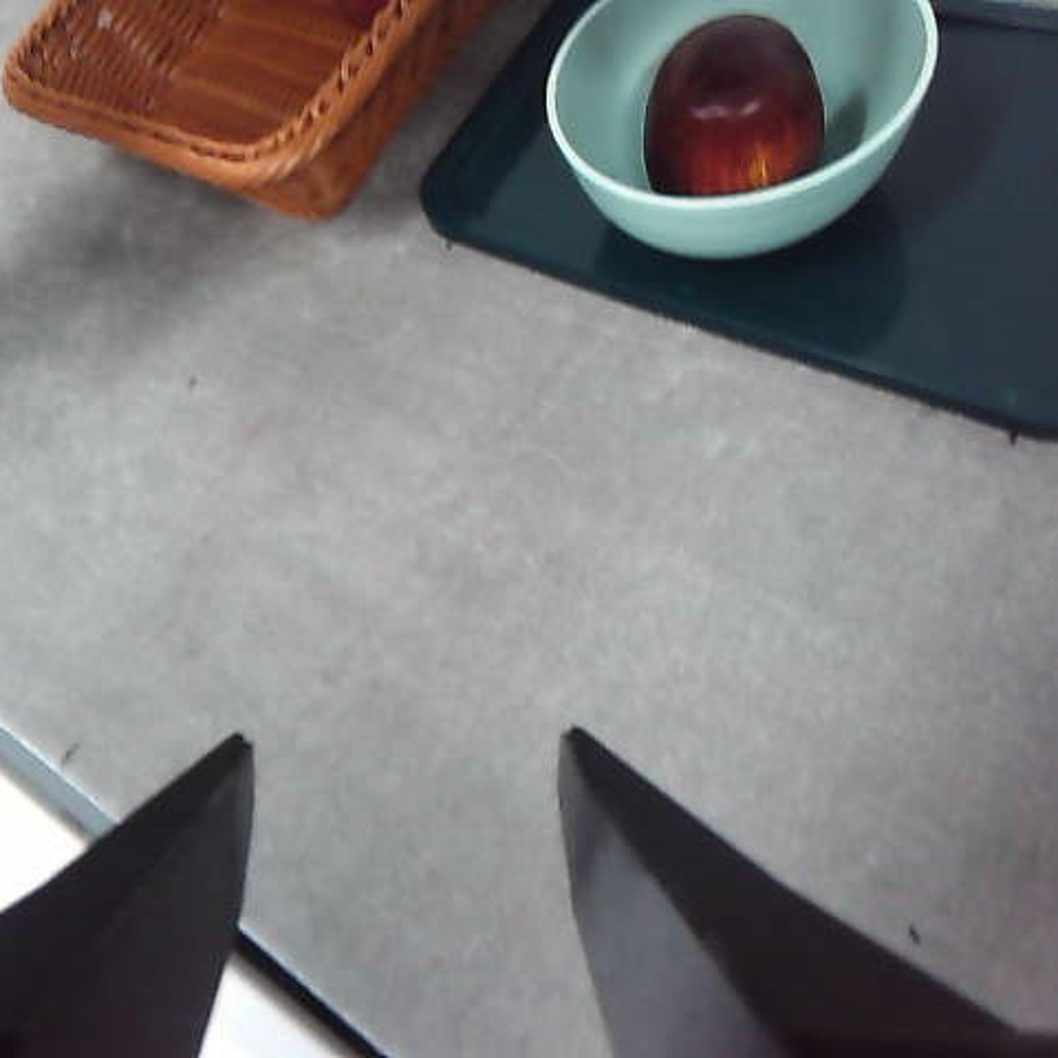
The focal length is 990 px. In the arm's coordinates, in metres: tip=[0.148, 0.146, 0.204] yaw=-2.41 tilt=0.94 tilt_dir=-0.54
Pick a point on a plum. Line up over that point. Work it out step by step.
Plum: pixel (735, 104)
Going straight down, the gripper lands at: (646, 944)
Gap right in the image ≈ 0.064 m
Gap up in the image ≈ 0.236 m
Image right, in the arm's axes = (cos(yaw), sin(yaw)) = (cos(-2.41), sin(-2.41)) = (-0.744, -0.668)
Image up, in the arm's axes = (-sin(yaw), cos(yaw)) = (0.668, -0.744)
Move = gap right * image right + gap up * image up = 0.064 * (-0.744, -0.668) + 0.236 * (0.668, -0.744) = (0.110, -0.218) m
Target = tip + move = (0.148, 0.146) + (0.110, -0.218) = (0.258, -0.072) m
Length of the move = sqrt(0.110^2 + (-0.218)^2) = 0.244 m
Lined up before the move (within 0.02 m)? 0.244 >= 0.02, so no
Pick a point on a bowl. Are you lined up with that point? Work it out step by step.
Bowl: pixel (737, 223)
Going straight down, the gripper lands at: (646, 944)
Gap right in the image ≈ 0.059 m
Gap up in the image ≈ 0.199 m
Image right, in the arm's axes = (cos(yaw), sin(yaw)) = (cos(-2.41), sin(-2.41)) = (-0.744, -0.668)
Image up, in the arm's axes = (-sin(yaw), cos(yaw)) = (0.668, -0.744)
Move = gap right * image right + gap up * image up = 0.059 * (-0.744, -0.668) + 0.199 * (0.668, -0.744) = (0.089, -0.187) m
Target = tip + move = (0.148, 0.146) + (0.089, -0.187) = (0.237, -0.041) m
Length of the move = sqrt(0.089^2 + (-0.187)^2) = 0.207 m
Lined up (within 0.02 m)? 0.207 >= 0.02, so no
